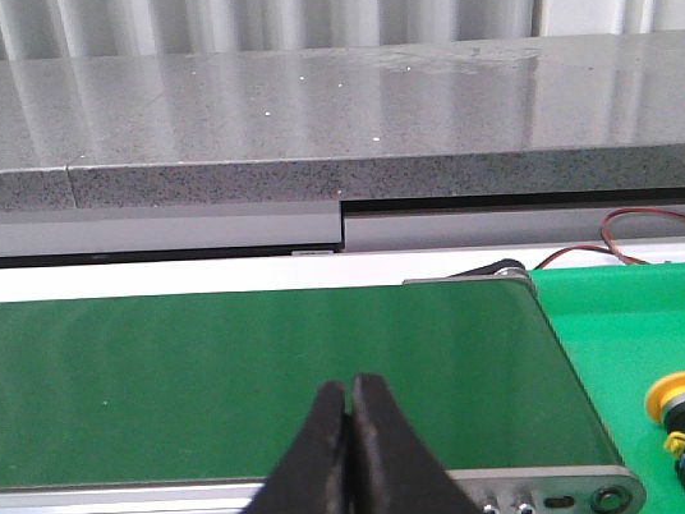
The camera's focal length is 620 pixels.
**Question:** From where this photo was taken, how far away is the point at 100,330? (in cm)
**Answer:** Its depth is about 36.0 centimeters.

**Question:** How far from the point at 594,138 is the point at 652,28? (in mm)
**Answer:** 558 millimeters

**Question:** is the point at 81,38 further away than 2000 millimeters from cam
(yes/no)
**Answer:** No.

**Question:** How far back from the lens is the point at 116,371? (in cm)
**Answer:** 32.4 centimeters, roughly.

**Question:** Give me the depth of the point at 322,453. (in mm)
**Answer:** Close to 86 millimeters.

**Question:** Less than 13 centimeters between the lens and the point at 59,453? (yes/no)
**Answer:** No.

